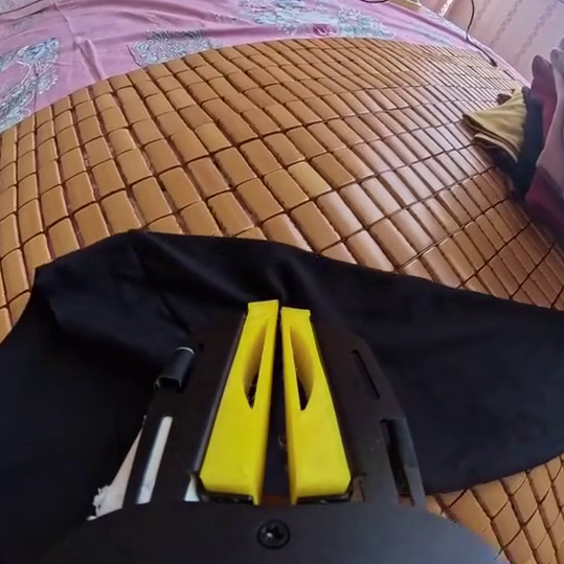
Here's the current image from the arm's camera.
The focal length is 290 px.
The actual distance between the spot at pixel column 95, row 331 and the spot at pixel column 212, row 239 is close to 95 millimetres.
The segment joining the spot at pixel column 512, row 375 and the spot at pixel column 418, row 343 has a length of 93 millimetres.
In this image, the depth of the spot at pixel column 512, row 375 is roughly 178 millimetres.
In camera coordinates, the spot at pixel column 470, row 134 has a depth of 307 millimetres.
